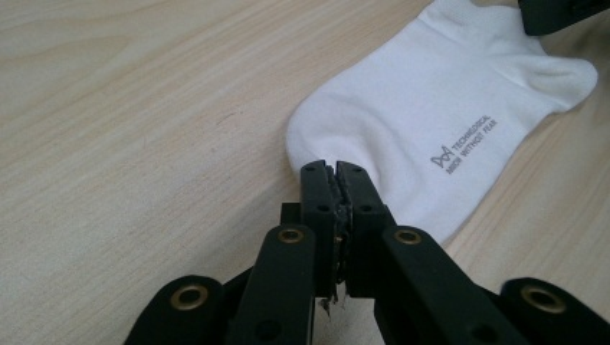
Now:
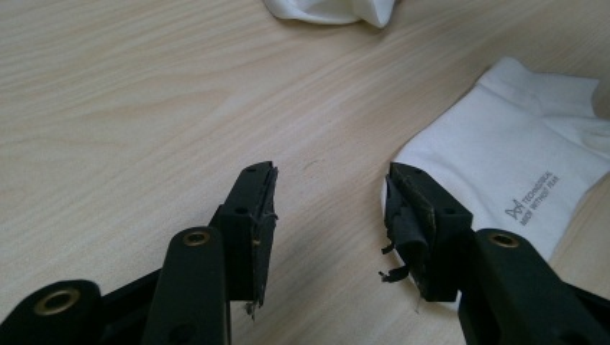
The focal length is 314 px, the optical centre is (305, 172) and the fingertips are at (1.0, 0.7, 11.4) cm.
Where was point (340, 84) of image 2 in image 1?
[268, 25]
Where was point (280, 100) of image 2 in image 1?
[193, 46]
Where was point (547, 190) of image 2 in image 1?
[482, 135]
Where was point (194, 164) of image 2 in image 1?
[83, 123]
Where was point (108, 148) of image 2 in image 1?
out of view
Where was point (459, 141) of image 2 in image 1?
[386, 83]
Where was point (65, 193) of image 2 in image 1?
out of view
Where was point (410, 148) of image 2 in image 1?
[324, 90]
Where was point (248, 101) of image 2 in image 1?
[154, 48]
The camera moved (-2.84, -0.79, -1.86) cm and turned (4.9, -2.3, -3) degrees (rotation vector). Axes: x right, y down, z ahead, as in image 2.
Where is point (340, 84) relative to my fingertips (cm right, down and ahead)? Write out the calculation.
Same point in image 1: (268, 25)
Lens distortion: small
Corrected for the turn = (268, 25) rotated by (-4.9, 2.3, 3) degrees = (289, 56)
Parallax in x = 289 − 340 = -51 px
Pixels from centre = 289 − 305 = -16 px
Depth = (focal length × move right − pixels from centre × move ahead) / parallax = (314 × (-2.84) − (-16) × (-1.86)) / (-51) = (-891.76 − 29.76) / (-51) = -921.52 / (-51) = 18.1 cm
Right of the camera = (x − centre x) × depth / focal length = (340 − 305) × 18.1 / 314 = 2.0 cm
Down from the camera = (y − centre y) × depth / focal length = (84 − 172) × 18.1 / 314 = -5.1 cm
Offset = (right, down, depth) − fingertips = (2.0, -5.1, 18.1) − (1.0, 0.7, 11.4) = (1.0, -5.8, 6.7) cm
Between the fingers? no
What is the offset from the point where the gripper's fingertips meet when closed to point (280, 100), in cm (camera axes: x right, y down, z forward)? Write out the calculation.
Same point in image 1: (193, 46)
Lens distortion: small
Corrected for the turn = (193, 46) rotated by (-4.9, 2.3, 3) degrees = (216, 73)
Parallax in x = 216 − 280 = -64 px
Pixels from centre = 216 − 305 = -89 px
Depth = (focal length × move right − pixels from centre × move ahead) / parallax = (314 × (-2.84) − (-89) × (-1.86)) / (-64) = (-891.76 − 165.54) / (-64) = -1057.3 / (-64) = 16.5 cm
Right of the camera = (x − centre x) × depth / focal length = (280 − 305) × 16.5 / 314 = -1.3 cm
Down from the camera = (y − centre y) × depth / focal length = (100 − 172) × 16.5 / 314 = -3.8 cm
Offset = (right, down, depth) − fingertips = (-1.3, -3.8, 16.5) − (1.0, 0.7, 11.4) = (-2.3, -4.5, 5.1) cm
Between the fingers? no
